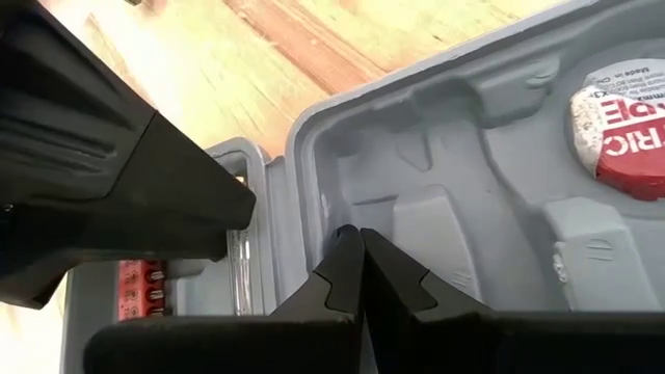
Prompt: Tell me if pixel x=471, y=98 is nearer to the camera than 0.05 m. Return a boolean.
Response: False

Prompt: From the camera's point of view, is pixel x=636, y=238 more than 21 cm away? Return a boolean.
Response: False

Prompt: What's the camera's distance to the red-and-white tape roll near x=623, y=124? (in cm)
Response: 8.7 cm

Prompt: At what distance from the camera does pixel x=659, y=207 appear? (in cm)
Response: 8.5 cm

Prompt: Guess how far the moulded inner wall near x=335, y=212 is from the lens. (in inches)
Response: 4.8 in

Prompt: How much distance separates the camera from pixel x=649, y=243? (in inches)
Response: 3.4 in

